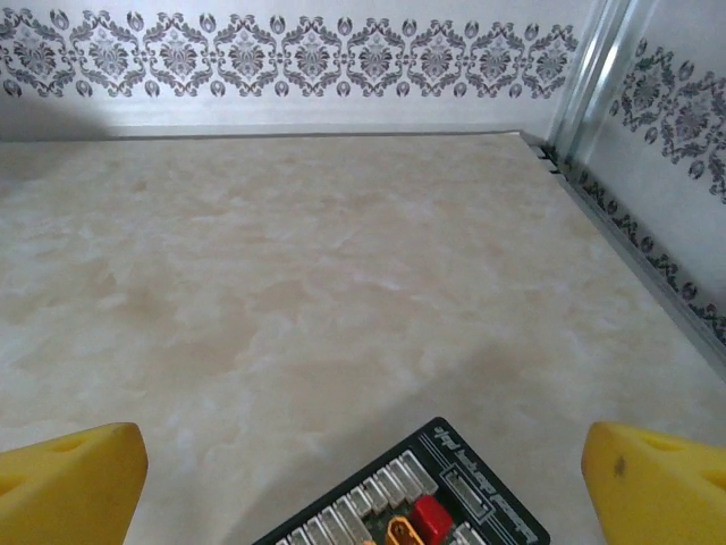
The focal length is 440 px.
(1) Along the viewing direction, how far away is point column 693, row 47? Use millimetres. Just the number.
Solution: 363
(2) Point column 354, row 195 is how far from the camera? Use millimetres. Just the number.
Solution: 381
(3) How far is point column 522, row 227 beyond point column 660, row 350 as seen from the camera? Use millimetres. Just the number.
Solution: 87
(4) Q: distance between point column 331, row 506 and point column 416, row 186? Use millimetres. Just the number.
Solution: 284
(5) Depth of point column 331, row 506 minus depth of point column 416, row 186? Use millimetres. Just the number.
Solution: -217
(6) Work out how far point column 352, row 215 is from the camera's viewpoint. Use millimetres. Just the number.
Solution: 361
